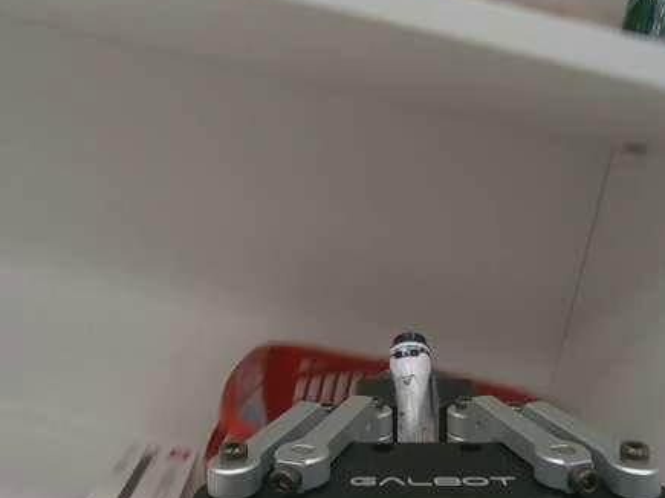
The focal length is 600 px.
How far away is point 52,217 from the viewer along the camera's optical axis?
0.505m

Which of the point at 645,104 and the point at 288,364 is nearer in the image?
the point at 645,104

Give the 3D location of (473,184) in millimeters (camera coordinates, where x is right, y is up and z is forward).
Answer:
(115, 53, 482)

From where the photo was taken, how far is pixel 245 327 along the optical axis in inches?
19.95

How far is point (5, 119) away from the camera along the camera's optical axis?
1.628ft

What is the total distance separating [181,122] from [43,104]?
0.110 meters

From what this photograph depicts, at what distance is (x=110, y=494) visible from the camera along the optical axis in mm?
403

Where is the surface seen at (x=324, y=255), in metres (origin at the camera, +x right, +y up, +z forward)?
(-0.006, -0.006, 0.496)

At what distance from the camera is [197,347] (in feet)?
1.677

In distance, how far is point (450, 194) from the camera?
484 mm

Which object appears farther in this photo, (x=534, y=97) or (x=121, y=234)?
(x=121, y=234)

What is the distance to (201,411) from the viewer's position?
20.39 inches

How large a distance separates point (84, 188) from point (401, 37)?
0.333 m

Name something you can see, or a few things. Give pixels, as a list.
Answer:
- white marker (410,387)

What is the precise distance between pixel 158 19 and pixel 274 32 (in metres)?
0.079

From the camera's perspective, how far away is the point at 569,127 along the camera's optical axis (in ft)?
1.318

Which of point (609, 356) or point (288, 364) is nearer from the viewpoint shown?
point (609, 356)

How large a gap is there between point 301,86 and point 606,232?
26.7cm
